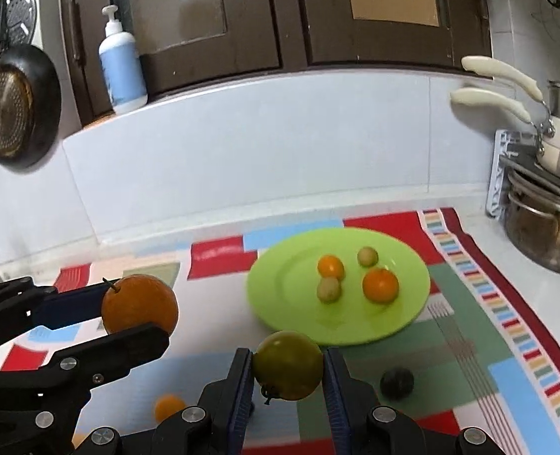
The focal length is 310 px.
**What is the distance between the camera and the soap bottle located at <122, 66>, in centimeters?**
About 37 centimeters.

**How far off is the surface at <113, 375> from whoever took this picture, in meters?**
About 0.10 meters from the camera.

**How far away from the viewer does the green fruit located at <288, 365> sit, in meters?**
It's about 0.10 meters away.

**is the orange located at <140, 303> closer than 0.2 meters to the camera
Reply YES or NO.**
YES

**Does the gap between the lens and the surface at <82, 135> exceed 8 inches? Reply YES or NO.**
YES

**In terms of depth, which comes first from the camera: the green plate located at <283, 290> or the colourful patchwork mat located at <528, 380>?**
The colourful patchwork mat, I think.

